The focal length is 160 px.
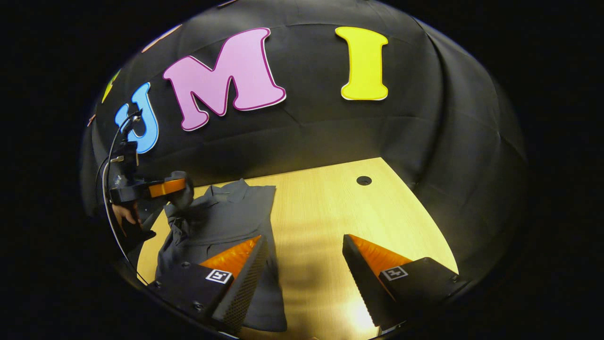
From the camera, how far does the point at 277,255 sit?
0.313 m

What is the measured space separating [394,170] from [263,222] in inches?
25.15

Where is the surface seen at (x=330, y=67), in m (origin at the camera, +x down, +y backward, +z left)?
(-0.322, -0.304, -0.072)

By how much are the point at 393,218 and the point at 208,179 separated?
0.730 meters

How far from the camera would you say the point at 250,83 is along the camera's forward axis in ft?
1.041

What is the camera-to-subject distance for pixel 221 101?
34.0 centimetres

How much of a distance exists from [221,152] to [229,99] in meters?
0.230

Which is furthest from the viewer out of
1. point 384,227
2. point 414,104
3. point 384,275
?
point 414,104

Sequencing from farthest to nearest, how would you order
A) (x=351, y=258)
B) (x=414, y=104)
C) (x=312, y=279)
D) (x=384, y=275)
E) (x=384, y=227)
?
(x=414, y=104), (x=384, y=227), (x=312, y=279), (x=351, y=258), (x=384, y=275)

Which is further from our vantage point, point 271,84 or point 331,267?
point 271,84

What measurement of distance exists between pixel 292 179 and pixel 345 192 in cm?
21.6

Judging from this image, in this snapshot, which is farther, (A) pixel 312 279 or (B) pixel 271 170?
(B) pixel 271 170

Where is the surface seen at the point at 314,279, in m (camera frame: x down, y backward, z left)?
(0.252, -0.246, -0.025)

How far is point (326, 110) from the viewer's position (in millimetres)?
415

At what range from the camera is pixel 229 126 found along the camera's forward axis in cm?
41.2

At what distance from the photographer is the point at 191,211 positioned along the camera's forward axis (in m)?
0.488

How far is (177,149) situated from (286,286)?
2.046ft

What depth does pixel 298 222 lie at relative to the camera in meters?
0.398

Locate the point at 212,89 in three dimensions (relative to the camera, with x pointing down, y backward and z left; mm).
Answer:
(-266, -305, 253)

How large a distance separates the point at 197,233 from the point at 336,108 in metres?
0.640

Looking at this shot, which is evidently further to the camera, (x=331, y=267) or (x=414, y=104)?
(x=414, y=104)

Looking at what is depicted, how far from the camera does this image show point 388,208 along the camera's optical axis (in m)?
0.372

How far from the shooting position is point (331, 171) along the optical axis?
58.2 centimetres
